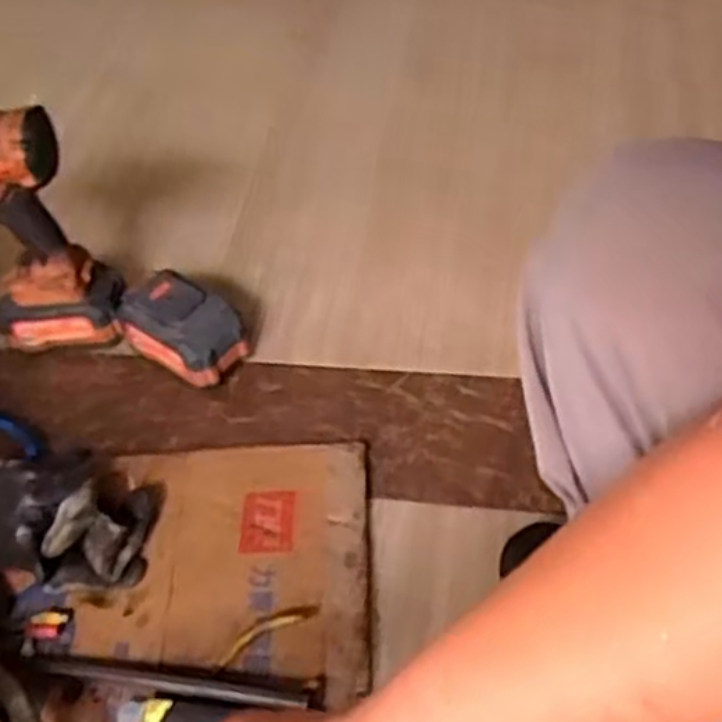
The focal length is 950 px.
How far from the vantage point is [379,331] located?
1024 millimetres

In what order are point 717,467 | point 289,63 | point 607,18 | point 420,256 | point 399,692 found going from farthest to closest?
point 607,18, point 289,63, point 420,256, point 399,692, point 717,467

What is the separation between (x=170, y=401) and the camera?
969 millimetres

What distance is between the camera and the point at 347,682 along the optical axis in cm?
75.1

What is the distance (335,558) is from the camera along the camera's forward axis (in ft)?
2.706

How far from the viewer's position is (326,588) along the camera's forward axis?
2.660 ft

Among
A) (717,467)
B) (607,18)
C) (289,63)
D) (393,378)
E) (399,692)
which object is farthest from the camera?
(607,18)

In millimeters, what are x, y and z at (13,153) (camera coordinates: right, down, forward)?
(-307, -183, 824)

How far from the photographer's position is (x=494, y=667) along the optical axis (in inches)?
12.73

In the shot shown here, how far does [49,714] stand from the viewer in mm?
745

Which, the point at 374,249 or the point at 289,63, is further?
the point at 289,63

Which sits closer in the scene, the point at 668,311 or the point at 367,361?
the point at 668,311

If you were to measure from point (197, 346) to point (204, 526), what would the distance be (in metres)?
0.184

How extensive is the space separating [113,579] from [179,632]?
0.257 feet

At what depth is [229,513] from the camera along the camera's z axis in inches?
34.02

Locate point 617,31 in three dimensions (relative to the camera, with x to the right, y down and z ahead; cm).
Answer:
(45.0, -58.0, 167.5)

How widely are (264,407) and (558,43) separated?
105.2 centimetres

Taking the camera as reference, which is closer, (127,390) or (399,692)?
(399,692)

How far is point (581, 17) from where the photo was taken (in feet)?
5.431

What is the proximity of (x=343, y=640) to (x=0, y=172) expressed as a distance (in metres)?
0.504

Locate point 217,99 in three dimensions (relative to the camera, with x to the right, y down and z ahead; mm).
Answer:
(-231, -420, 1510)

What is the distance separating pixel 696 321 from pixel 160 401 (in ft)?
2.326

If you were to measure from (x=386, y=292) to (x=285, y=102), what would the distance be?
562 mm
